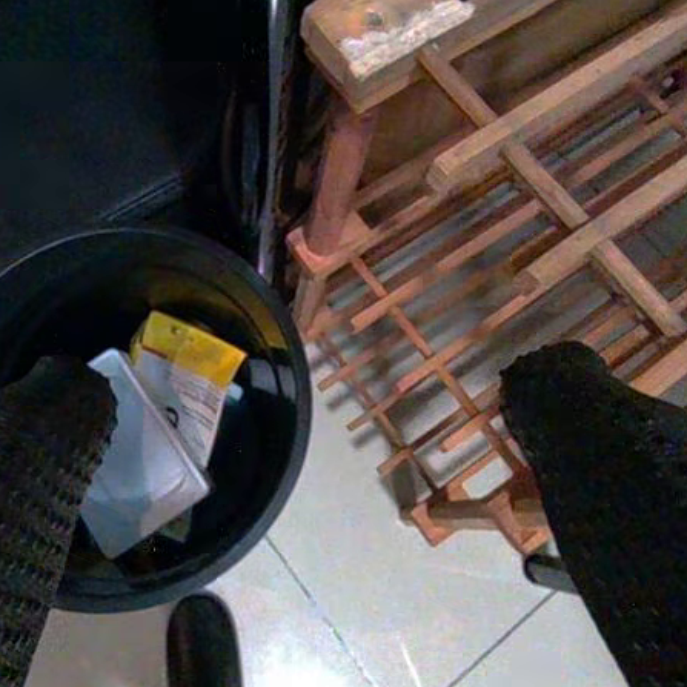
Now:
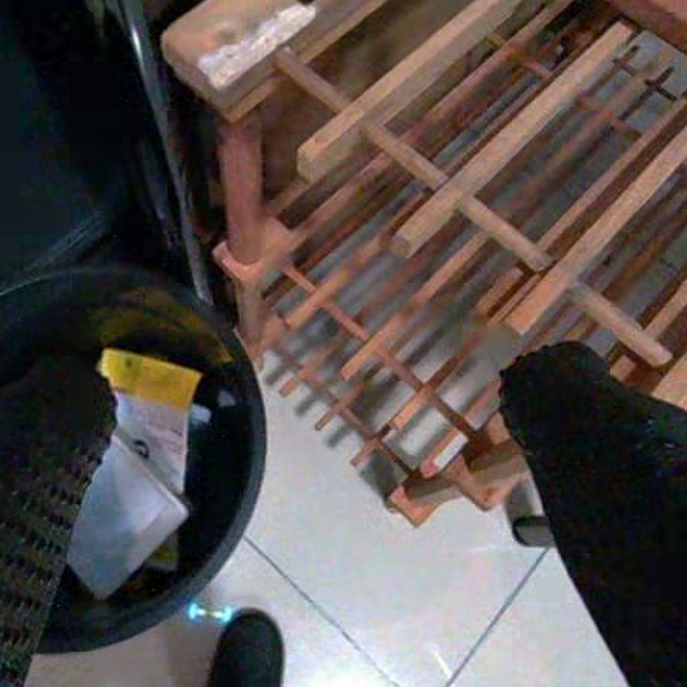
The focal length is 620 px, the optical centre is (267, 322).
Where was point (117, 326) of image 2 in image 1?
[169, 291]
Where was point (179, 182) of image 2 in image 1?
[273, 157]
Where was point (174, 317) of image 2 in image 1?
[229, 292]
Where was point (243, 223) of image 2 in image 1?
[330, 214]
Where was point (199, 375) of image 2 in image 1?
[243, 355]
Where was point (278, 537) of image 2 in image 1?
[289, 530]
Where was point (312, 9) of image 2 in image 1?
[469, 7]
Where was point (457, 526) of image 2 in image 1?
[472, 552]
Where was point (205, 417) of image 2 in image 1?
[237, 396]
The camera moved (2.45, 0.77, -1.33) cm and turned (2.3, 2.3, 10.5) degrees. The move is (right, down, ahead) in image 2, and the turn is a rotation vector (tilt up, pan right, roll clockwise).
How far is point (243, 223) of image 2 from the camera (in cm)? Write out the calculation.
Match in image 1: (330, 214)
Lens distortion: small
Corrected for the turn = (330, 214) rotated by (-2.3, -2.3, -10.5) degrees = (286, 232)
Shift in x = 286 − 243 = 43 px
Pixels from centre = 286 − 267 = 19 px
Depth = (focal length × move right − pixels from centre × move ahead) ÷ shift = (620 × 2.45 − 19 × (-1.33)) ÷ 43 = (1519 − (-25.27)) ÷ 43 = 1544.27 ÷ 43 = 35.9 cm
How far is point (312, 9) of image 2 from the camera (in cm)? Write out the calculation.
Match in image 1: (469, 7)
Lens distortion: small
Corrected for the turn = (469, 7) rotated by (-2.3, -2.3, -10.5) degrees = (382, 12)
Shift in x = 382 − 312 = 70 px
Pixels from centre = 382 − 267 = 115 px
Depth = (focal length × move right − pixels from centre × move ahead) ÷ shift = (620 × 2.45 − 115 × (-1.33)) ÷ 70 = (1519 − (-152.95)) ÷ 70 = 1671.95 ÷ 70 = 23.9 cm
